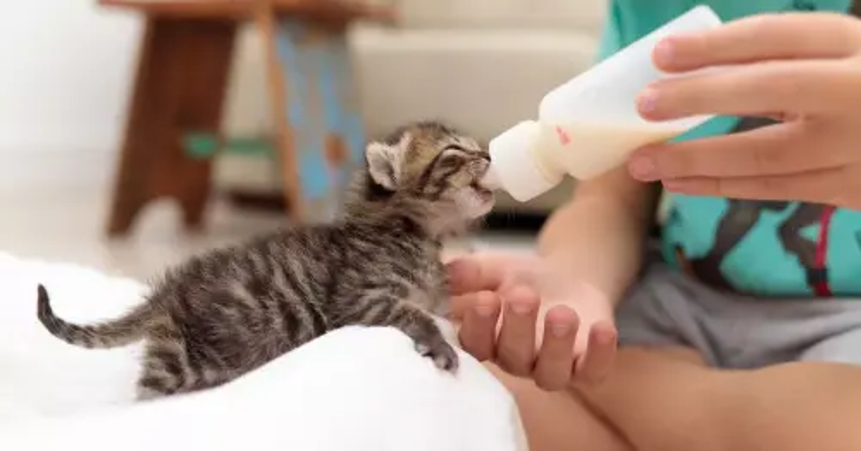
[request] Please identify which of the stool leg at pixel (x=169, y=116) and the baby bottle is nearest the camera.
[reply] the baby bottle
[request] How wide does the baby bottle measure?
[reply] 3.8cm
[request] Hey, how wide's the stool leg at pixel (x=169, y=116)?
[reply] 10.0cm
